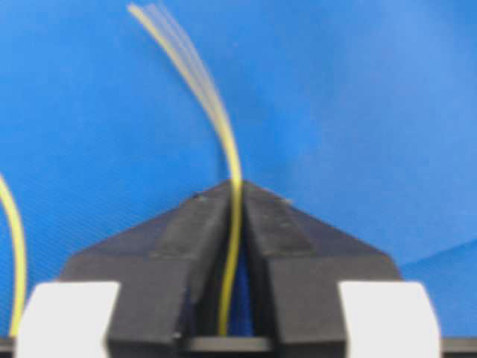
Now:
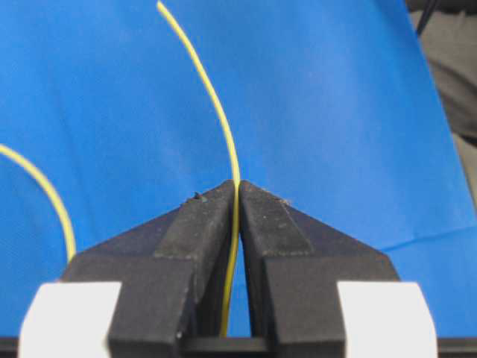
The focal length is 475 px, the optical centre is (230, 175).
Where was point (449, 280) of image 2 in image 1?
out of view
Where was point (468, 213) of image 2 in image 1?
out of view
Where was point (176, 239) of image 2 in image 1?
on the gripper
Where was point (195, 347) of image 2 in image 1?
on the gripper
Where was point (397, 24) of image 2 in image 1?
out of view
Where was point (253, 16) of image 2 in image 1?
out of view
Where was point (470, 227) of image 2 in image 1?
out of view
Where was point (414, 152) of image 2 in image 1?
out of view
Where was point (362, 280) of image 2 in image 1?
on the gripper
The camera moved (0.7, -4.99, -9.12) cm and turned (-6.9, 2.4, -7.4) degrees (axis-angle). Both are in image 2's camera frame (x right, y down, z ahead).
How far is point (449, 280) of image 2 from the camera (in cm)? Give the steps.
Match in image 1: out of view, so can't triangulate
Depth by eye ≈ 27.5 cm
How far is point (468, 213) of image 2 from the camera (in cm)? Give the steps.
Match in image 1: out of view, so can't triangulate
Depth by eye ≈ 29.1 cm
